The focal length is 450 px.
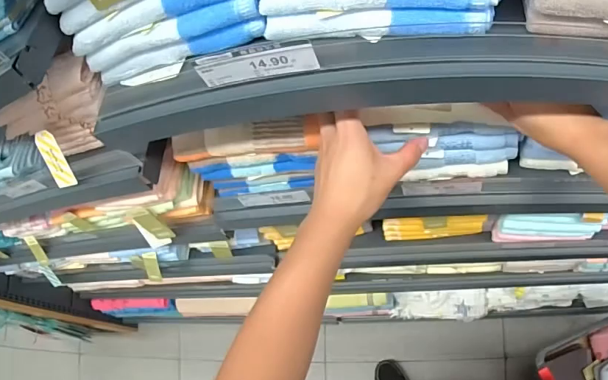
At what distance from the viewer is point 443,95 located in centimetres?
46.3

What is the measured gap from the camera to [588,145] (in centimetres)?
34.2

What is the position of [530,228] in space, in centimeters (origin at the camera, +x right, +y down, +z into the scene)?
(38.1, 5.8, 69.7)

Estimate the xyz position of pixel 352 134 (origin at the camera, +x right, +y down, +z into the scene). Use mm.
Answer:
(43, -51, 416)

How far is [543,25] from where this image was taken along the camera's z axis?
30.5 centimetres

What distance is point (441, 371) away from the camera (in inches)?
56.15

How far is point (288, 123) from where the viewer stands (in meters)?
0.505

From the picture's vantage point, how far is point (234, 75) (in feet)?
1.208

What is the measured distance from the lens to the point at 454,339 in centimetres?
150.8

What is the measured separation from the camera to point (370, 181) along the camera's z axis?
0.409 meters

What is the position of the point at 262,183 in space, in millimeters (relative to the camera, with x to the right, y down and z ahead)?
(-58, -10, 629)

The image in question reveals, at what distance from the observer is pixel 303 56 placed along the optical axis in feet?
1.122
